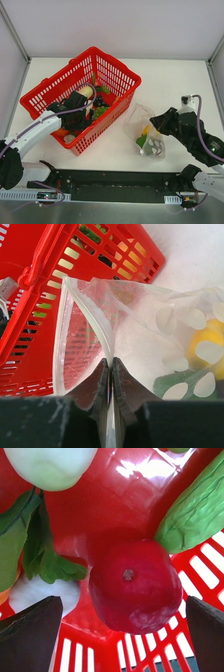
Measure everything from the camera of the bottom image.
### is the white radish at pixel <51, 466> on the gripper's right side
nope

### Give the along-axis distance from the fingertip plane to the white radish at pixel <51, 466>.
1.6 inches

### The red fruit at pixel <132, 586>: how far in front of the fingers, along the direction the hand points?
0.2 inches

### How far sideways must you move the gripper to be aligned with the red fruit at pixel <132, 586>?
0.3 inches right

